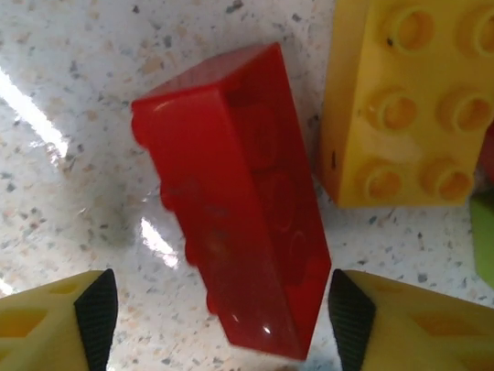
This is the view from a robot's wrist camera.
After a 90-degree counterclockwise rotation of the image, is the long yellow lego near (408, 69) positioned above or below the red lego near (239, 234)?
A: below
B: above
B
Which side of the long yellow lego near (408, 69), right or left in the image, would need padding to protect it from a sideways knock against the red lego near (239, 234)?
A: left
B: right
A
